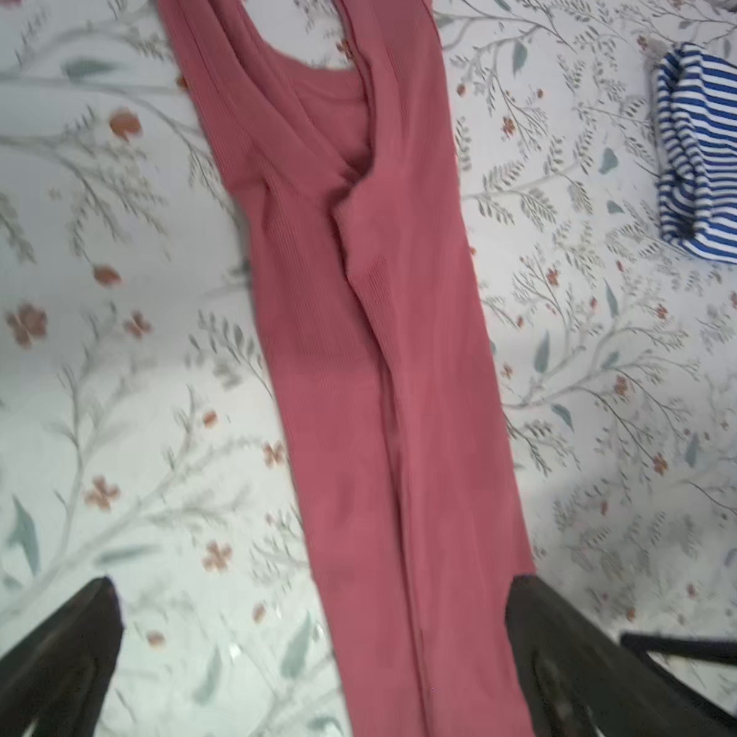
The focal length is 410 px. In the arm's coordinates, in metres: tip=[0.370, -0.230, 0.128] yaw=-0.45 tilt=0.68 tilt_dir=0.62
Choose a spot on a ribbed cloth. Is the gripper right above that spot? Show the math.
Ribbed cloth: pixel (331, 147)
Going straight down, the gripper lands at: (227, 502)
Gap right in the image ≈ 0.058 m
Gap up in the image ≈ 0.191 m
Image right, in the arm's axes = (cos(yaw), sin(yaw)) = (cos(-0.45), sin(-0.45)) = (0.900, -0.435)
Image up, in the arm's axes = (-sin(yaw), cos(yaw)) = (0.435, 0.900)
Move = gap right · image right + gap up · image up = 0.058 · (0.900, -0.435) + 0.191 · (0.435, 0.900) = (0.135, 0.147) m
Goal = tip + move = (0.370, -0.230) + (0.135, 0.147) = (0.505, -0.083) m
Length of the move = √(0.135² + 0.147²) = 0.200 m
Lined up (within 0.02 m)? 0.200 ≥ 0.02, so no
